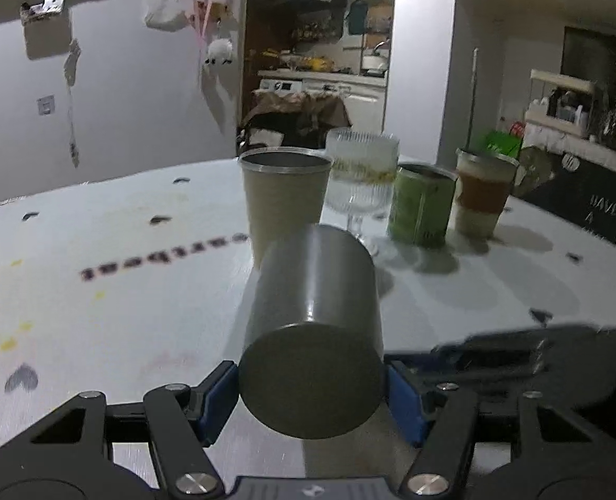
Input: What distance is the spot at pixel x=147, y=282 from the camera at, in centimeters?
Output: 33.5 cm.
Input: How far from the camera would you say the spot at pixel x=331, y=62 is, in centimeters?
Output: Around 306.3 cm.
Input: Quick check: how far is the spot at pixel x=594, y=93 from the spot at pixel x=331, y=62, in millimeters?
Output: Estimated: 2289 mm.
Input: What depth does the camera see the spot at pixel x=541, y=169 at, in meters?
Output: Around 1.502 m.
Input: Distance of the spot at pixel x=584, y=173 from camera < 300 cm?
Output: yep
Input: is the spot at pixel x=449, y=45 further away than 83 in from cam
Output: nope
